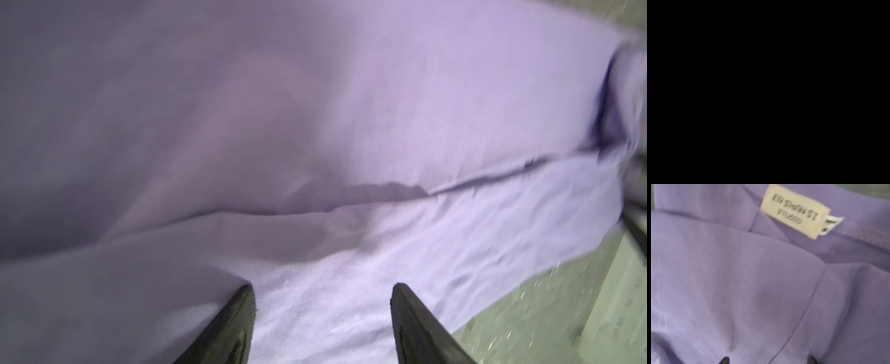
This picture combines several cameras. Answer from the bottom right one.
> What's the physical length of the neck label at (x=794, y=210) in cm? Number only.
4.2
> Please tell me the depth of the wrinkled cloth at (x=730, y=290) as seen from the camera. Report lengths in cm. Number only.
9.9
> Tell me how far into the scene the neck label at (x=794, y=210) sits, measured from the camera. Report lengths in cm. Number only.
7.9
